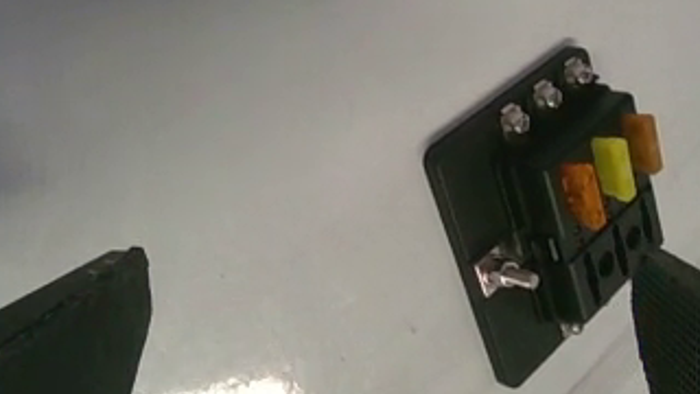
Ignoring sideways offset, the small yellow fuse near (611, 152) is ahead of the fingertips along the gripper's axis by 7.3 cm.
